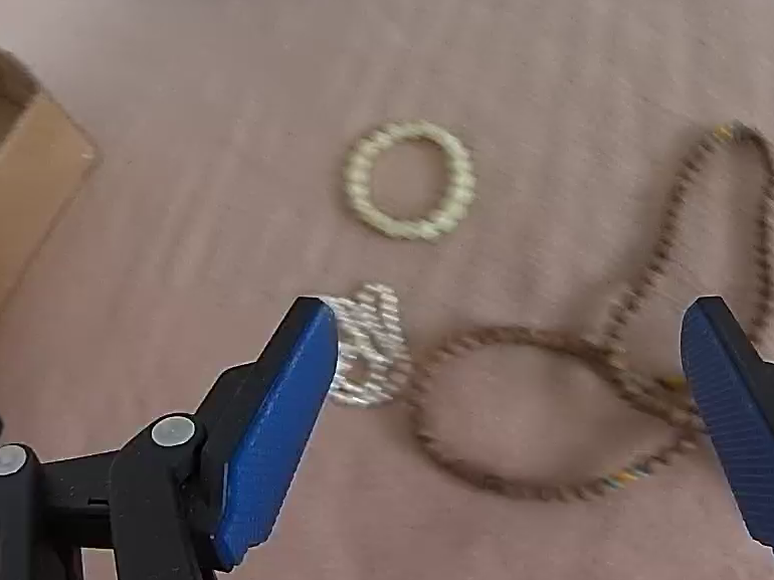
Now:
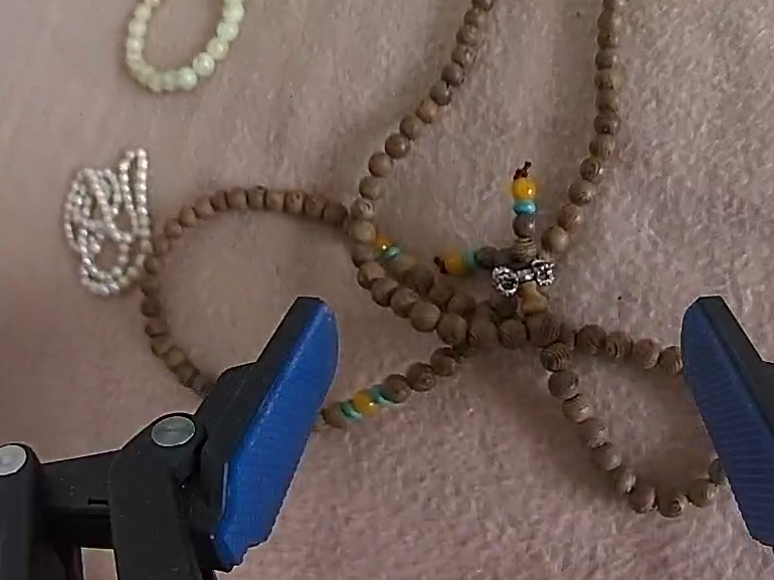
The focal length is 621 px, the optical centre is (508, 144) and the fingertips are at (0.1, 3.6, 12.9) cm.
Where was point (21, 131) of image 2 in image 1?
[217, 244]
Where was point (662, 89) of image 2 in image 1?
out of view
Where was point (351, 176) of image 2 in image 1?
[592, 321]
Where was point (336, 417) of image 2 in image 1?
[600, 488]
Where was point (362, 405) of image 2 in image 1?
[623, 478]
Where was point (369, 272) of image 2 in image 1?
[628, 389]
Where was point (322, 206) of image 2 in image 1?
[576, 343]
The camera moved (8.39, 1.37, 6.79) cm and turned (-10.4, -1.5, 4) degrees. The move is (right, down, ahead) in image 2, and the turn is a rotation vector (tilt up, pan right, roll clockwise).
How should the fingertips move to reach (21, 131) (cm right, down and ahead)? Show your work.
Match in image 1: (217, 244)
Lens distortion: too large to triangulate
Estimated depth ≈ 20.7 cm
Right of the camera ≈ -21.0 cm
Down from the camera ≈ -0.6 cm
Offset = (right, down, depth) - fingertips = (-21.0, -0.6, 20.7) - (0.1, 3.6, 12.9) = (-21.1, -4.2, 7.8) cm
Between the fingers? no
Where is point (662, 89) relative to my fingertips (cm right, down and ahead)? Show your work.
Match in image 1: out of view, so can't triangulate
Estimated depth ≈ 16.1 cm
Right of the camera = (x - centre x) × depth / focal length = (662 - 508) × 16.1 / 621 = 4.0 cm
Down from the camera = (y - centre y) × depth / focal length = (89 - 144) × 16.1 / 621 = -1.4 cm
Offset = (right, down, depth) - fingertips = (4.0, -1.4, 16.1) - (0.1, 3.6, 12.9) = (3.9, -5.0, 3.2) cm
Between the fingers? no
